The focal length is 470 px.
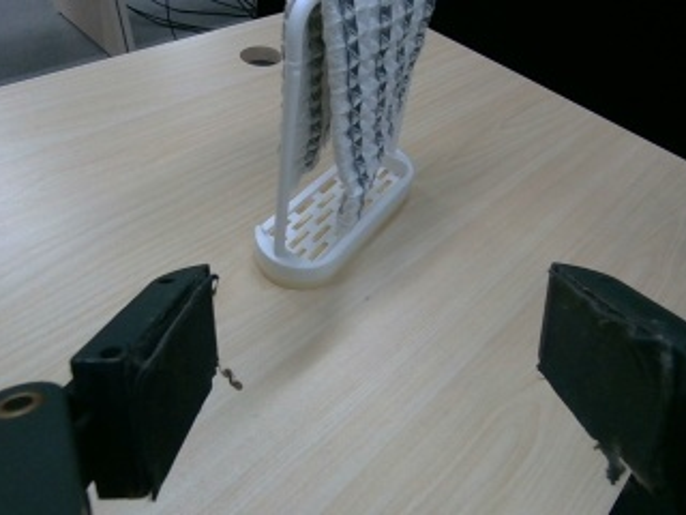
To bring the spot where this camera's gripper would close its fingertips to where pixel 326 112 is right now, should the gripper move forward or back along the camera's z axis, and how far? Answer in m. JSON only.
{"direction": "forward", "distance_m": 0.149}

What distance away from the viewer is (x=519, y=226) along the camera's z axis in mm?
404

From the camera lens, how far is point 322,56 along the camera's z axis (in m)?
0.230

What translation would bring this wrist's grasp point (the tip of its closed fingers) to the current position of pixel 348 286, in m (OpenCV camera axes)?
(-0.006, 0.013, 0.225)

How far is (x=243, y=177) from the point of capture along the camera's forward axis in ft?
1.324

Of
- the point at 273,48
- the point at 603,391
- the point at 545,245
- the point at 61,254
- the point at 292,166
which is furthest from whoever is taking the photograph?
the point at 273,48

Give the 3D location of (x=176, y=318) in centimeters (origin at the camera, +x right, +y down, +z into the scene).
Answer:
(-2.9, 1.0, 8.0)

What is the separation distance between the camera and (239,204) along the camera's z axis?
38.1 cm

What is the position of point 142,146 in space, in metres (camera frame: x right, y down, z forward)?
(-0.179, -0.099, 0.415)

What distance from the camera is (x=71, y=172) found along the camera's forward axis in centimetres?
38.3

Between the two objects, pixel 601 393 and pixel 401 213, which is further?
pixel 401 213

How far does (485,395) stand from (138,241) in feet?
0.874

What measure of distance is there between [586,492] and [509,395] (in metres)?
0.065

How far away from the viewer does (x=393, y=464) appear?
0.853 ft

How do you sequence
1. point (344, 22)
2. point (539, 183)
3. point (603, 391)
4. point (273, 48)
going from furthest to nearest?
point (273, 48) > point (539, 183) > point (344, 22) > point (603, 391)

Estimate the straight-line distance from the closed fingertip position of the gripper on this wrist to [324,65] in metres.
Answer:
0.161

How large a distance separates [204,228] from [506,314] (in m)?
0.236

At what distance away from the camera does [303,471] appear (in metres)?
0.252

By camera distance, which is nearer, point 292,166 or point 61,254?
point 292,166

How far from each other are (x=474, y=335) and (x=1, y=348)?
0.986 ft

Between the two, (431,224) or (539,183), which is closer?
(431,224)

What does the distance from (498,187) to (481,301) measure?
0.458 ft

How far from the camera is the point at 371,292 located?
33.7 centimetres

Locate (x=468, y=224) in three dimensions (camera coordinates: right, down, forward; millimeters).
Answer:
(107, -28, 398)

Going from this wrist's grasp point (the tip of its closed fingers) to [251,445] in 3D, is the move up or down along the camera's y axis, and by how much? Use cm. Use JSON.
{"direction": "down", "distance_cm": 9.7}

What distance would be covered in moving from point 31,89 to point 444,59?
470 millimetres

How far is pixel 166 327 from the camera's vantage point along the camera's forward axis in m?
0.077
